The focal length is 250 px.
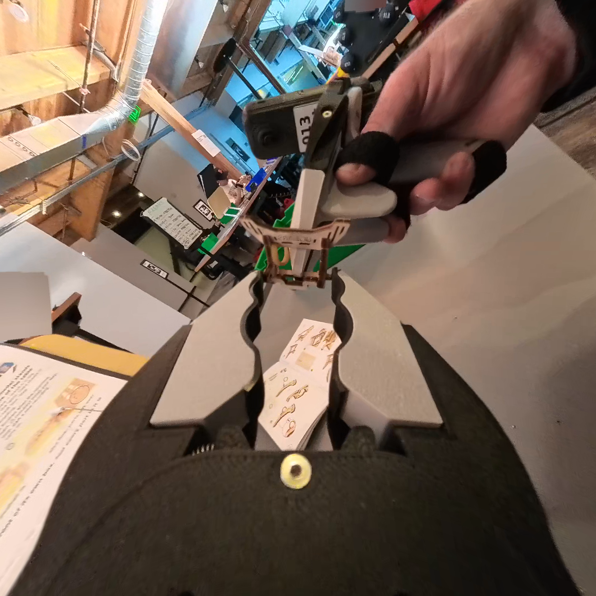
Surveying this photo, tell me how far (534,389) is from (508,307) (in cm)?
7.1

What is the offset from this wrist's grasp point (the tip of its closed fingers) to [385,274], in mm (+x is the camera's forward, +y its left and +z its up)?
(211, -127, 19)

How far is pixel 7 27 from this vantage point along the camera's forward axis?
2.506 meters

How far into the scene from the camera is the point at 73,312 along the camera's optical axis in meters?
1.481

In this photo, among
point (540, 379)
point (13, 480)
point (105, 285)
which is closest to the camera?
point (540, 379)

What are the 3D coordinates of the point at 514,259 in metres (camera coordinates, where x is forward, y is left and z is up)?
(0.235, -0.204, 0.037)

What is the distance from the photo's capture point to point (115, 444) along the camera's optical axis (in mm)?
57

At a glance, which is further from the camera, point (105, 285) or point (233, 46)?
point (105, 285)

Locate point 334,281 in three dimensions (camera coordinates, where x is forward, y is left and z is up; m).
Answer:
(0.123, -0.018, 0.008)

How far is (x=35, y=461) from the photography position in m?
0.259

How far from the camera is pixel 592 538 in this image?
0.124 meters

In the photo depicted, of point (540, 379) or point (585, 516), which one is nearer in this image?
point (585, 516)

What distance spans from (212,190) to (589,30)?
288.8cm

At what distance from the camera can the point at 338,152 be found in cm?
16.1

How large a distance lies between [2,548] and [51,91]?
4.540 metres

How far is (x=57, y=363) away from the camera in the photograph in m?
0.329

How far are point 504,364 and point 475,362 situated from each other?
2.0 cm

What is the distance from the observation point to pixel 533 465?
0.499 ft

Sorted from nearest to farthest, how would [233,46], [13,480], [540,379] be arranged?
[540,379] → [13,480] → [233,46]

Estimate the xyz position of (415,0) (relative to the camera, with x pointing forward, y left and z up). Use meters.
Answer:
(1.651, -0.776, 1.964)

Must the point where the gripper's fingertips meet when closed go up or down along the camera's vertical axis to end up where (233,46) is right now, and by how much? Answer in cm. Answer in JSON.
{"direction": "up", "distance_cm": 289.7}

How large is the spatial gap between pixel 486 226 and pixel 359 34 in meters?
1.655

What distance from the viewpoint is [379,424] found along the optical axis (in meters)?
0.063

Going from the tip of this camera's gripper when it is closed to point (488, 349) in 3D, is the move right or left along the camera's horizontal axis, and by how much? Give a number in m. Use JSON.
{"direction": "right", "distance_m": 0.158}

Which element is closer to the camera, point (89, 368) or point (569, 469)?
point (569, 469)

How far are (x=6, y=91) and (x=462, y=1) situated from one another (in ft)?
13.341

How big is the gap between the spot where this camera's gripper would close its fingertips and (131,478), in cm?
11.8
